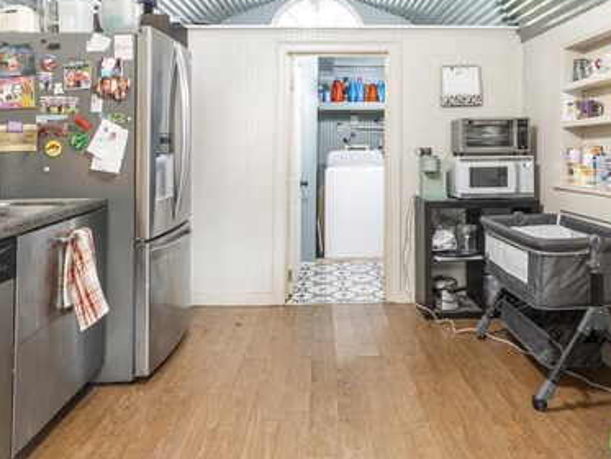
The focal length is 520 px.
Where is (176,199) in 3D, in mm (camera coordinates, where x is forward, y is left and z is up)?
(3063, 718, 176)

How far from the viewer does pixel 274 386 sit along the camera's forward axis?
2.77 meters

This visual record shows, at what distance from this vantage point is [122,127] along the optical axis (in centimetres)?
268

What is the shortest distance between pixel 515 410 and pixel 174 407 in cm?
158

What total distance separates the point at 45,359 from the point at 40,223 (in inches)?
20.7

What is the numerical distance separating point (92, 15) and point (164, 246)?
1.27m

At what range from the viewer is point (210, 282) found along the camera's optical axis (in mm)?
4305

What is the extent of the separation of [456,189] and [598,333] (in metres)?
1.46

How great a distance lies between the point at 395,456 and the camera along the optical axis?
80.5 inches

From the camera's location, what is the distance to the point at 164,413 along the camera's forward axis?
2510 millimetres

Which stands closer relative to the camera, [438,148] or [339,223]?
[438,148]

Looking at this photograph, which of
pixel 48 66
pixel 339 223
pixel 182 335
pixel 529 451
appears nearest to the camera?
pixel 529 451

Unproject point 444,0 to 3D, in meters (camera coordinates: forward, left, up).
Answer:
(4.21, -1.17, 1.92)

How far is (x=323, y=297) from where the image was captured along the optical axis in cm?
448

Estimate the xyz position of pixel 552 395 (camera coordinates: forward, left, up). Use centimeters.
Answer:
(246, -120, -80)

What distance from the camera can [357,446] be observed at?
7.01ft

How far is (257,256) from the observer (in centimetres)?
425

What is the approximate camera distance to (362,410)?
244 centimetres

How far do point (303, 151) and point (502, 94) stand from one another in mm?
2404

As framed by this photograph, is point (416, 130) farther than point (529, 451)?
Yes

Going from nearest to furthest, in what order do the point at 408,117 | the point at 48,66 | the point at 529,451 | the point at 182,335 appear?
the point at 529,451, the point at 48,66, the point at 182,335, the point at 408,117

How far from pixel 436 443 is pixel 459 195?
196cm

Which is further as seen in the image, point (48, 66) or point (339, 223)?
point (339, 223)
